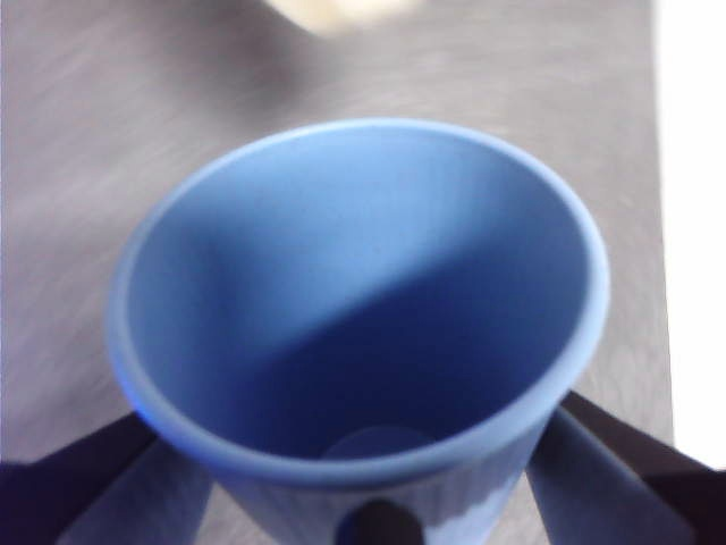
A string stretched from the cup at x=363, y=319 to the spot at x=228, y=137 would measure 11.7 cm.
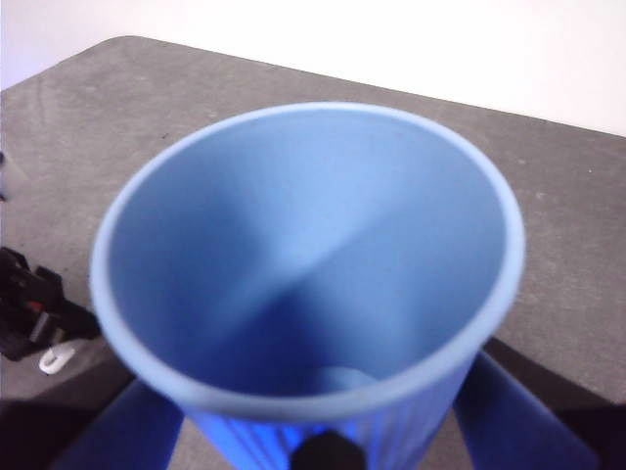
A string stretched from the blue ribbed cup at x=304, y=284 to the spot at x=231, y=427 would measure 7.6 cm.
